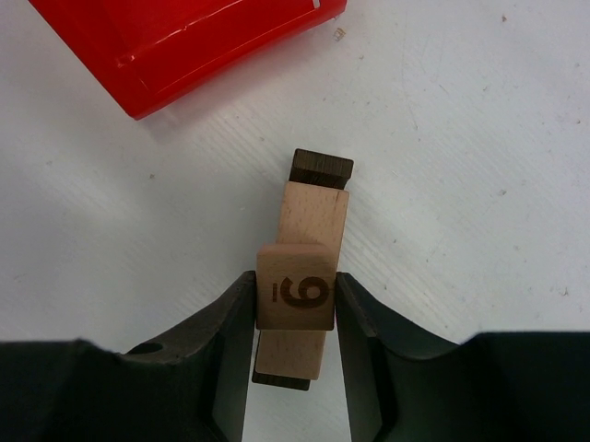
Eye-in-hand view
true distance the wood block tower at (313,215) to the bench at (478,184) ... 11 centimeters
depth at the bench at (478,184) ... 21 centimeters
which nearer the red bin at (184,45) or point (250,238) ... the red bin at (184,45)
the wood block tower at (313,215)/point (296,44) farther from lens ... point (296,44)
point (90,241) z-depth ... 20 centimeters
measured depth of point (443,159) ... 21 centimeters
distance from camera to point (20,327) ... 20 centimeters
